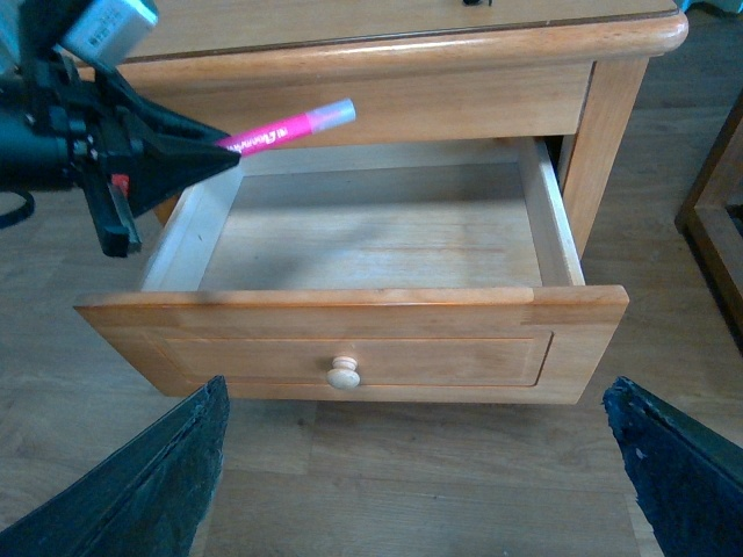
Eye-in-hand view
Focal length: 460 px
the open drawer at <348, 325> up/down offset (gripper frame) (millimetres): down 112
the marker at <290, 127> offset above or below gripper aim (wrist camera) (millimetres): up 10
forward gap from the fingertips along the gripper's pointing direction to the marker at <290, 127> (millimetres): 224
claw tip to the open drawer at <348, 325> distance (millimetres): 216
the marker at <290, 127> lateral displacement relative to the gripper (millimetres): left 60
